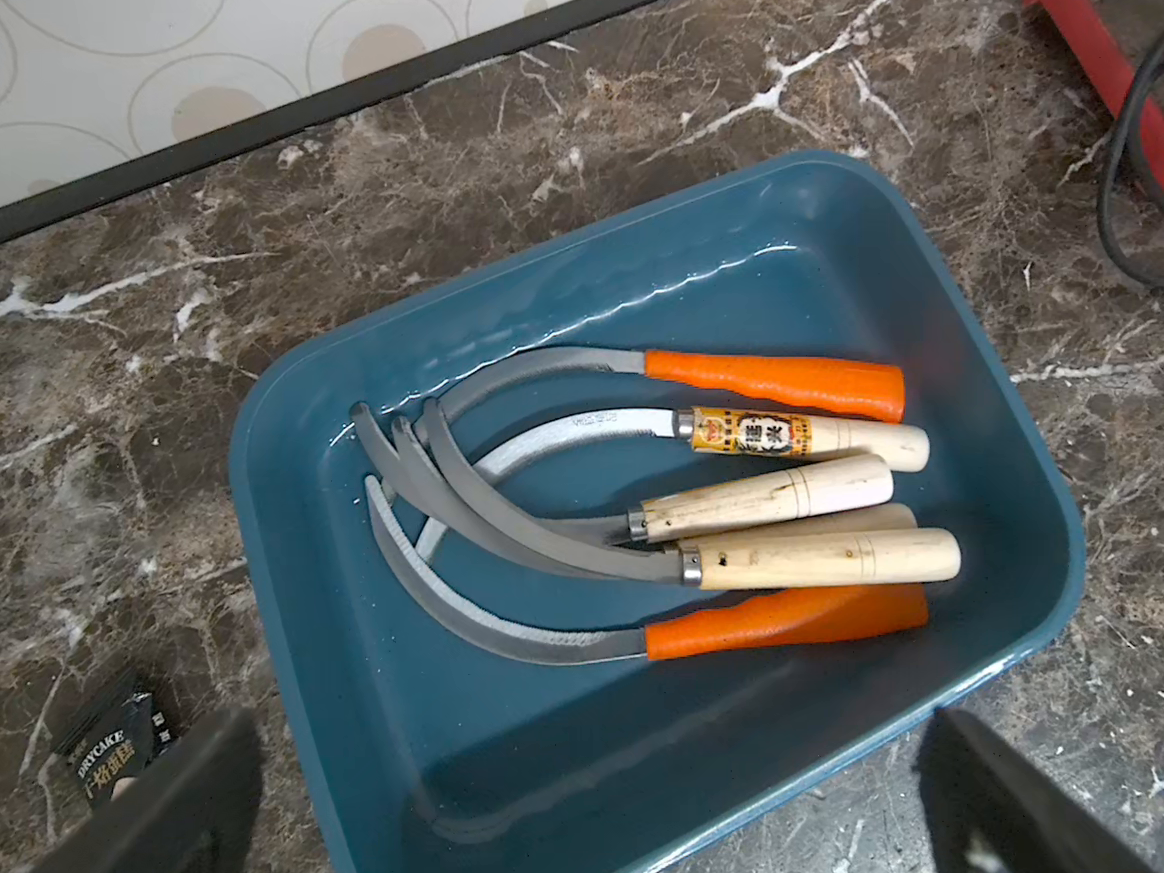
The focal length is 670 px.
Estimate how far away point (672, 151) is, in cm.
43.0
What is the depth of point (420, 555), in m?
0.350
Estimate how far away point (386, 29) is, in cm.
43.6
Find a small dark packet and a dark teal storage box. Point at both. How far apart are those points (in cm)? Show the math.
Small dark packet: pixel (116, 737), depth ≈ 31.0 cm
Dark teal storage box: pixel (510, 787), depth ≈ 32.4 cm
Gap across the image ≈ 18.3 cm
Depth gap = 32.4 - 31.0 = 1.4 cm
Total distance = √(gap across the image² + depth gap²) = √(18.3² + 1.4²) = 18.4 cm
